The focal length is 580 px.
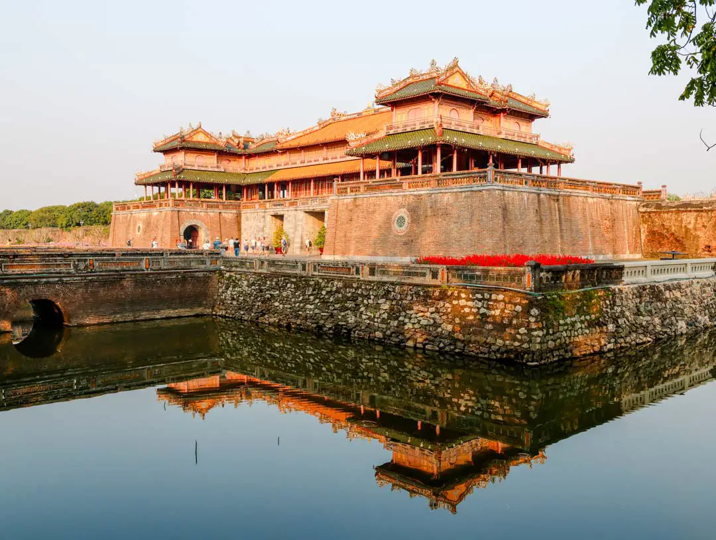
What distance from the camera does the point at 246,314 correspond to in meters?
25.5

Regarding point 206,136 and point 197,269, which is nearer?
point 197,269

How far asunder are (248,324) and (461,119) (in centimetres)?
1653

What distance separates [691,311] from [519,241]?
7.34 m

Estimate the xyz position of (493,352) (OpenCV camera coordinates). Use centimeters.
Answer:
(404, 246, 1720)

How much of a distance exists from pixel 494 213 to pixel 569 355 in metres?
9.64

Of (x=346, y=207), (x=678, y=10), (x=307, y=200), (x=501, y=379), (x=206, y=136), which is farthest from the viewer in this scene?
(x=206, y=136)

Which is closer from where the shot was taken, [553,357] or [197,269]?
[553,357]

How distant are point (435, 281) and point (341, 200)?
562 inches

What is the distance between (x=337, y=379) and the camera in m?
16.7

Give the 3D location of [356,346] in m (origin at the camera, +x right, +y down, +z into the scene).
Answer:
(-0.06, 2.68, 20.17)

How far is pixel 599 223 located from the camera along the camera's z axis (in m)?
30.7

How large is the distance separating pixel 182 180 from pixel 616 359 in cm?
3576

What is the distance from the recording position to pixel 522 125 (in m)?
36.4

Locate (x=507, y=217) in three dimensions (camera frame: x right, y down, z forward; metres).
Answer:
(6.67, -2.35, 25.77)

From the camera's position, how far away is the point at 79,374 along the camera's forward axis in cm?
1697

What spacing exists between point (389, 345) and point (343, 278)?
11.9ft

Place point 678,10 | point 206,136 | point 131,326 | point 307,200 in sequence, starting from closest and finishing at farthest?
point 678,10 < point 131,326 < point 307,200 < point 206,136

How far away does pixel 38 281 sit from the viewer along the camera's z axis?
2211 cm

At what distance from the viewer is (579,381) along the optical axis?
15789 mm

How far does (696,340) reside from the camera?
21.4 m

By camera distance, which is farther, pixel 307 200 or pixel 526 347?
pixel 307 200

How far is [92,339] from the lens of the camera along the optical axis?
21141mm
